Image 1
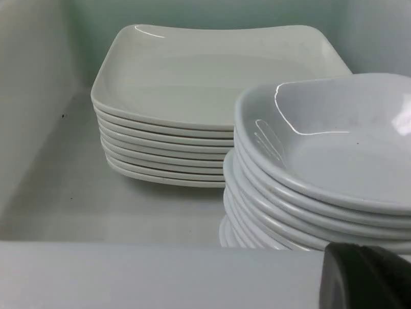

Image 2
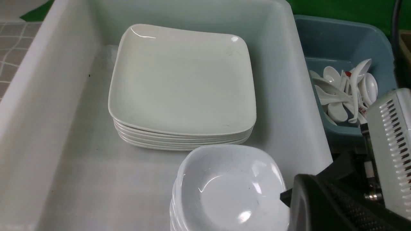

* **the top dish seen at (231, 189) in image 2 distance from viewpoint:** 13.9 in
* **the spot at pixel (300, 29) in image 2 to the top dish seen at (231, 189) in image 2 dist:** 17.4 in
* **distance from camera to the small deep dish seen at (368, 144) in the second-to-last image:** 10.3 in
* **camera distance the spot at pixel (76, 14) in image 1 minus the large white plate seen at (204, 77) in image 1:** 4.3 in
